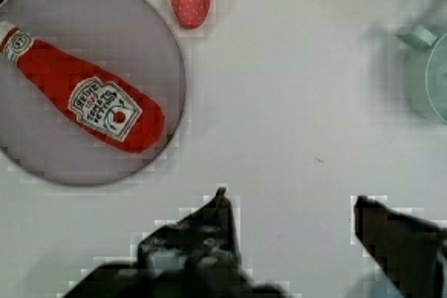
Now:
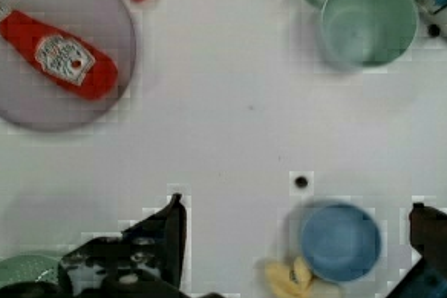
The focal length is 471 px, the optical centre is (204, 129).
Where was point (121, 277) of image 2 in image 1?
on the gripper
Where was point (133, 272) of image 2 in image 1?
on the gripper
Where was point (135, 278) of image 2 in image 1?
on the gripper
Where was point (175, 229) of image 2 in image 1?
on the gripper
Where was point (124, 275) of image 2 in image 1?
on the gripper
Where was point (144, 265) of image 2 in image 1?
on the gripper
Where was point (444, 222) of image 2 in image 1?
on the gripper
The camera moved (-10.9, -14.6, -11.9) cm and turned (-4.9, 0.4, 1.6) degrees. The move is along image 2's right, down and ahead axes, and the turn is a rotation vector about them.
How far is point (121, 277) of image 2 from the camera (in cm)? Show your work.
Same point in image 1: it moves with the camera, so can't triangulate
Depth ≈ 10.2 cm
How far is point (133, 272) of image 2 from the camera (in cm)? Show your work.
Same point in image 1: it moves with the camera, so can't triangulate
Depth ≈ 10.4 cm
